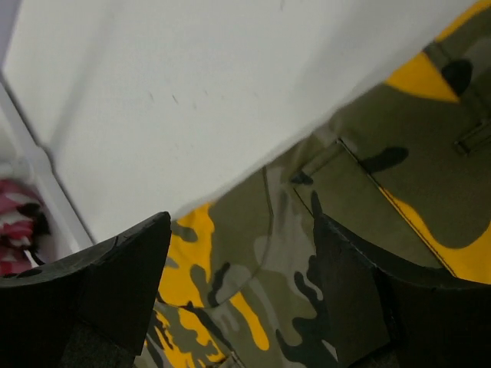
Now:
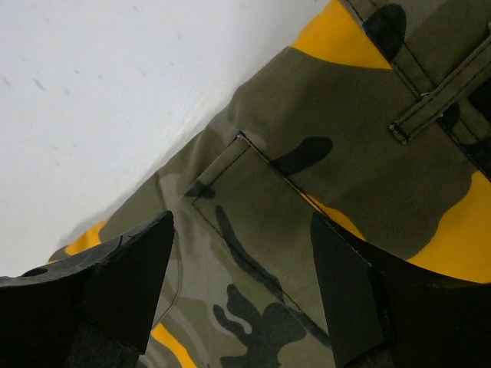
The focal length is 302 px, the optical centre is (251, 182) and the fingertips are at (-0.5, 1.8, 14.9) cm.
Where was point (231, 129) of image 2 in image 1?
[331, 136]
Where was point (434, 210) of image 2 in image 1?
[487, 209]
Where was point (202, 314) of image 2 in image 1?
[279, 284]
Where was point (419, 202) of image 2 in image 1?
[475, 201]
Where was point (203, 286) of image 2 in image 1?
[286, 259]
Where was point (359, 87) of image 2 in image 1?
[433, 113]
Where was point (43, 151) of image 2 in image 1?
[168, 147]
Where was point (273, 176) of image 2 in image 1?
[359, 173]
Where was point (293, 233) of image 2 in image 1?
[369, 219]
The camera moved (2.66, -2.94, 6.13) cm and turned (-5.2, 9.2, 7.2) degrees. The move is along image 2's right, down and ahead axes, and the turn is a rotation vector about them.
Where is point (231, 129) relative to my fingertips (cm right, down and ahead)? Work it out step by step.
Same point in image 1: (331, 136)
Lens distortion: small
Corrected for the turn = (331, 136) rotated by (5.2, -9.2, -7.2) degrees = (274, 103)
Shift in x = 274 - 231 = 43 px
Pixels from centre = 274 - 251 = 23 px
Depth = (focal length * move right - pixels from centre * move ahead) / shift = (302 * 2.66 - 23 * 6.13) / 43 = (803.32 - 140.99) / 43 = 662.33 / 43 = 15.4 cm
Right of the camera = (x - centre x) * depth / focal length = (231 - 251) * 15.4 / 302 = -1.0 cm
Down from the camera = (y - centre y) * depth / focal length = (129 - 182) * 15.4 / 302 = -2.7 cm
Offset = (right, down, depth) - fingertips = (-1.0, -2.7, 15.4) - (-0.5, 1.8, 14.9) = (-0.5, -4.5, 0.5) cm
Between the fingers? no
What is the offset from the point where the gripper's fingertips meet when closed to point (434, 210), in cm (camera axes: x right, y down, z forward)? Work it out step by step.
Same point in image 1: (487, 209)
Lens distortion: small
Corrected for the turn = (487, 209) rotated by (5.2, -9.2, -7.2) degrees = (417, 156)
Shift in y = 156 - 210 = -54 px
Pixels from centre = 156 - 182 = -26 px
Depth = (focal length * move down - pixels from centre * move ahead) / shift = (302 * (-2.94) - (-26) * 6.13) / (-54) = (-887.88 - (-159.38)) / (-54) = -728.5 / (-54) = 13.5 cm
Right of the camera = (x - centre x) * depth / focal length = (434 - 251) * 13.5 / 302 = 8.2 cm
Down from the camera = (y - centre y) * depth / focal length = (210 - 182) * 13.5 / 302 = 1.3 cm
Offset = (right, down, depth) - fingertips = (8.2, 1.3, 13.5) - (-0.5, 1.8, 14.9) = (8.7, -0.5, -1.4) cm
Between the fingers? no
